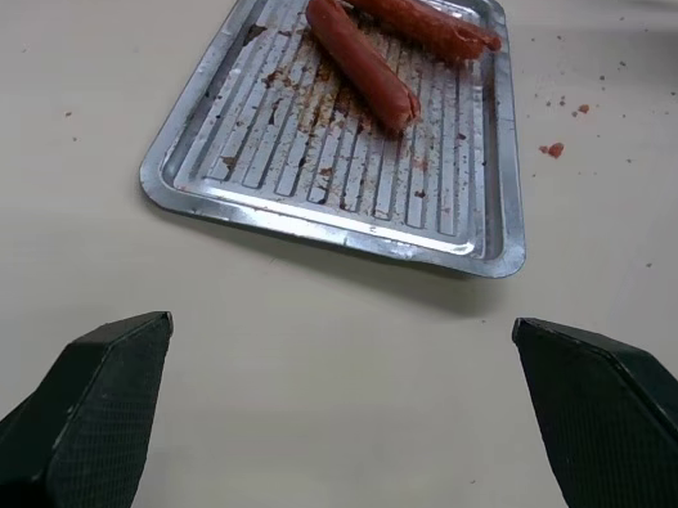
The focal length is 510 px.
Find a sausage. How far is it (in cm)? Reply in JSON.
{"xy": [390, 99], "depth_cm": 21.5}
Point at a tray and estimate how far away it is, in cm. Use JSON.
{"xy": [266, 144], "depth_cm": 20.5}
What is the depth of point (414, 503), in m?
0.138
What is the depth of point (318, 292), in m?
0.170
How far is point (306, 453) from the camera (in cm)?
14.1
